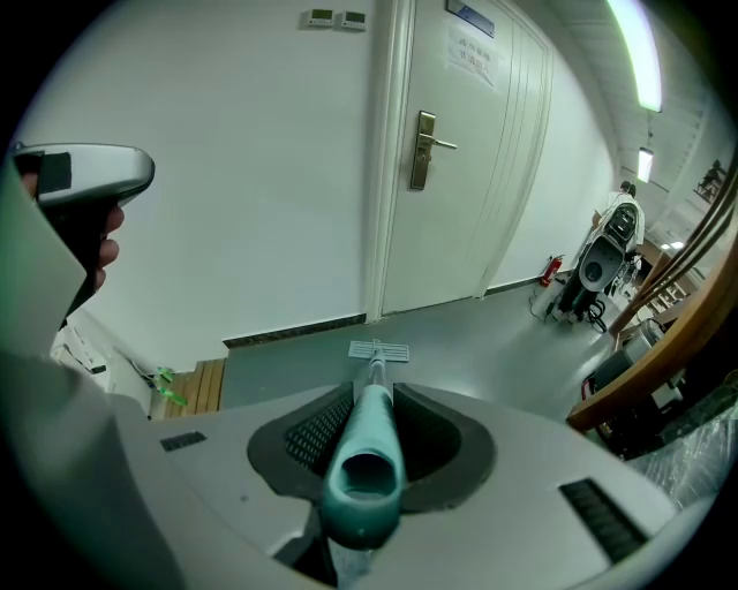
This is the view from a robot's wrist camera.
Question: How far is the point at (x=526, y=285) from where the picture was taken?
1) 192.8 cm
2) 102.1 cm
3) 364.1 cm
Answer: 1

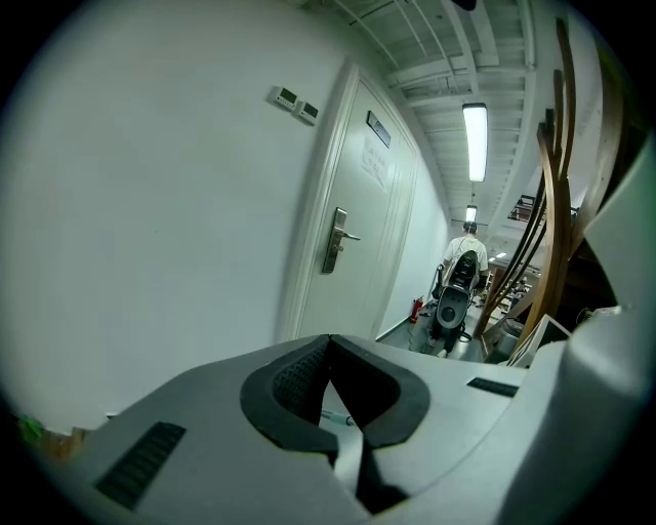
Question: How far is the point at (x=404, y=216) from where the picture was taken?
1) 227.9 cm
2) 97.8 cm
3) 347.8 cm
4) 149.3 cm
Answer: 4

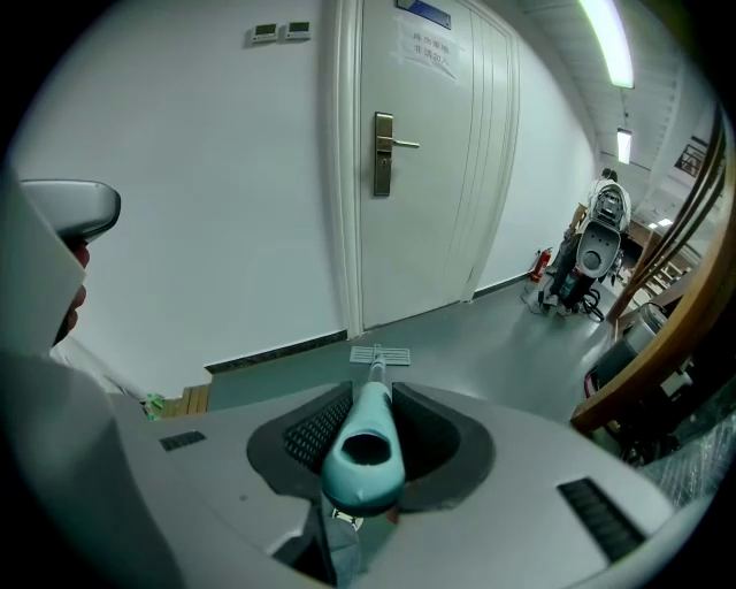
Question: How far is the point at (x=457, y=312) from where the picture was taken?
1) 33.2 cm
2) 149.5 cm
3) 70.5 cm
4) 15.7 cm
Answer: 2

